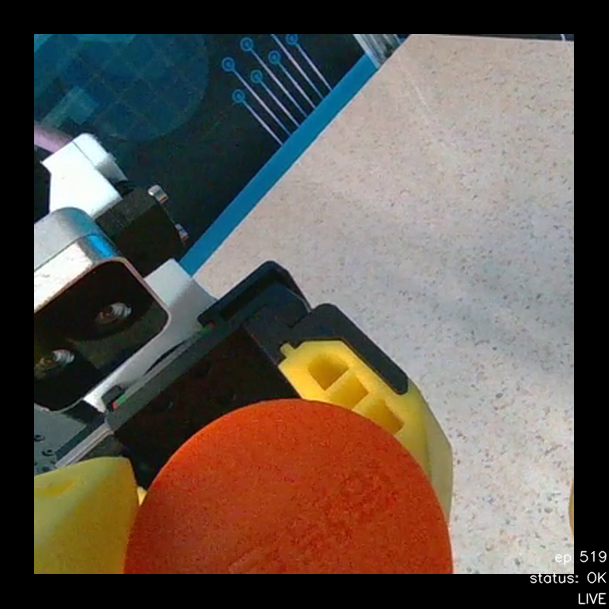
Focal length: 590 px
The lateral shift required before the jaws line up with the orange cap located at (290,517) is 0.4 inches to the left.
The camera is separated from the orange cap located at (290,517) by 3.4 inches.
